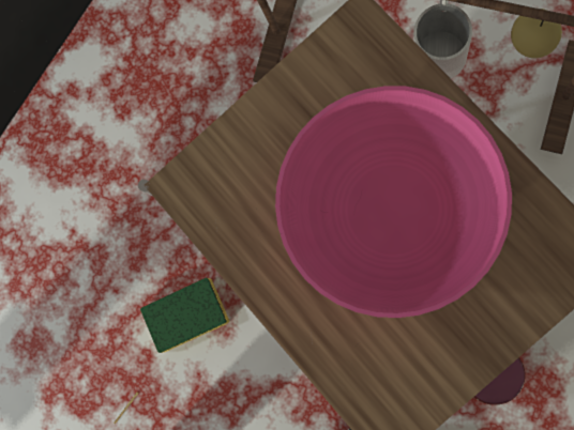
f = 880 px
farther from viewpoint pixel (174, 129) vs the bowl at pixel (393, 201): pixel (174, 129)
the mug at pixel (444, 35) depth from viewpoint (millimeters): 1114
the sponge at pixel (184, 315) camera range (millimeters): 1259
pixel (273, 42) depth (from camera) (millimeters): 1304
the ball at pixel (534, 36) depth value (millimeters): 1000
pixel (472, 251) depth value (millimeters): 603
camera-to-pixel (174, 234) distance (millimeters): 1304
distance from camera to pixel (360, 126) (millimeters): 627
